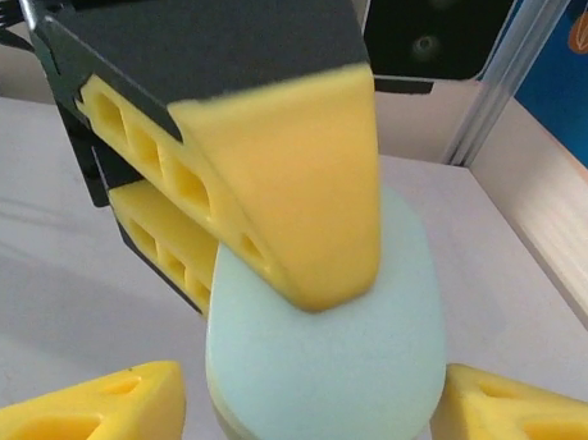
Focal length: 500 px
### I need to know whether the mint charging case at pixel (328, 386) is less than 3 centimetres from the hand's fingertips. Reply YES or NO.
YES

